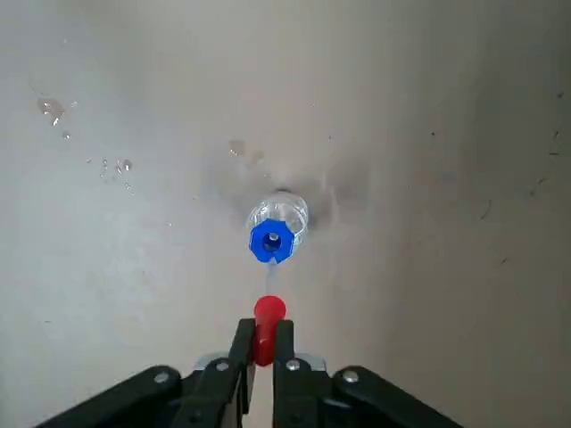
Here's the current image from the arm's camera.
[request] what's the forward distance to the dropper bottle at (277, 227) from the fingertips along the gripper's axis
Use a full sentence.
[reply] The forward offset of the dropper bottle at (277, 227) from the gripper's fingertips along the gripper's axis is 12.1 centimeters.
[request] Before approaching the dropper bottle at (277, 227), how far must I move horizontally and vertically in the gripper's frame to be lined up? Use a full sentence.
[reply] The sideways and vertical offset from the gripper's axis to the dropper bottle at (277, 227) is 0.1 centimeters right and 3.1 centimeters up.
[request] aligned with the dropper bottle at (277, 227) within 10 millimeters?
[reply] nope
